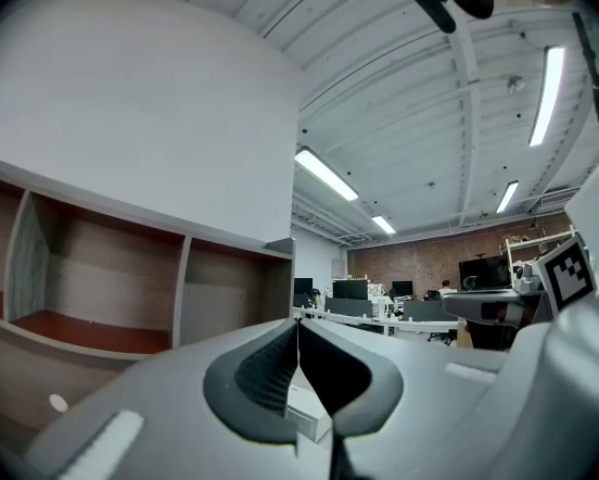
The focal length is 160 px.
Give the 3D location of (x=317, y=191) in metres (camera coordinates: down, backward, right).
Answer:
(-0.899, -2.959, 0.335)

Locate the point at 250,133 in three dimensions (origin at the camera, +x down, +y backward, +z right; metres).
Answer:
(-0.400, -0.530, -0.182)

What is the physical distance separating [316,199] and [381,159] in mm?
1461

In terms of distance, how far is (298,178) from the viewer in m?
2.604

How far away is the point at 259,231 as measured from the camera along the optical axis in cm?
50.6

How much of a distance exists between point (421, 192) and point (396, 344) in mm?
3674

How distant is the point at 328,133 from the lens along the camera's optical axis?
174.8 cm

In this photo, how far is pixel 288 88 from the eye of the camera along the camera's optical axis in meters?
0.786

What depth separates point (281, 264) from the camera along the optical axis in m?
0.436

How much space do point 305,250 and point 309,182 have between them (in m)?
2.198

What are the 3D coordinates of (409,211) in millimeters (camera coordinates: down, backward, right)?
(-682, -3474, 2633)

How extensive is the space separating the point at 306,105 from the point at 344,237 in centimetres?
389.8

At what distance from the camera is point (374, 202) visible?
327.4cm

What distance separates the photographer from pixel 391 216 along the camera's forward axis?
3827 mm

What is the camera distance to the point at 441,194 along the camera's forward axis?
269.2 centimetres

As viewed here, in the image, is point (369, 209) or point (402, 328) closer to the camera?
point (402, 328)

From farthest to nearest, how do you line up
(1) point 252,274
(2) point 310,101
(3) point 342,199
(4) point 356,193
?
1. (3) point 342,199
2. (4) point 356,193
3. (2) point 310,101
4. (1) point 252,274

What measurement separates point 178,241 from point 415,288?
5.346 meters

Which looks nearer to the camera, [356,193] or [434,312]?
[434,312]

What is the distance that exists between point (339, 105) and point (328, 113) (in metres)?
0.145

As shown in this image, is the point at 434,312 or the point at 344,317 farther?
the point at 344,317

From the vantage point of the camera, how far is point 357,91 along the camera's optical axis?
122.1cm

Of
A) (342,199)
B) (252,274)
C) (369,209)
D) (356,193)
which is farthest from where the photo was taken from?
(369,209)
